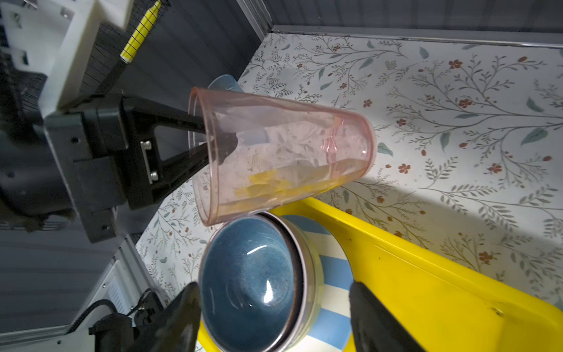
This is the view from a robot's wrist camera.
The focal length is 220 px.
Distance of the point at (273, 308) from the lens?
Roughly 0.288 meters from the viewpoint.
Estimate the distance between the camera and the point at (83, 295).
It's 0.627 meters away.
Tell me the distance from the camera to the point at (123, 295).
It's 0.564 meters away.
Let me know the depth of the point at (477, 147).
It's roughly 0.324 meters from the lens.
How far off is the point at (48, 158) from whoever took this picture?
It's 0.114 meters away.
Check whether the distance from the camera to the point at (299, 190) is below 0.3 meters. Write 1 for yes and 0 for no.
1
